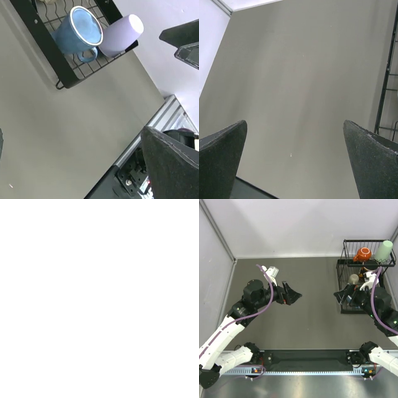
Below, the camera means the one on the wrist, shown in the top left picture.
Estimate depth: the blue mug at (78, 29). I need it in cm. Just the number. 50.4
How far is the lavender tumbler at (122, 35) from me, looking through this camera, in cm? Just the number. 60.8
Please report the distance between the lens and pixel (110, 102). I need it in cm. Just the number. 64.6
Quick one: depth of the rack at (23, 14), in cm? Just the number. 51.0
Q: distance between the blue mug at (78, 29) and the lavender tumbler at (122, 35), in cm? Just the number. 14.3
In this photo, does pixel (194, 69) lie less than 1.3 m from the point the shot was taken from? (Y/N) Y.
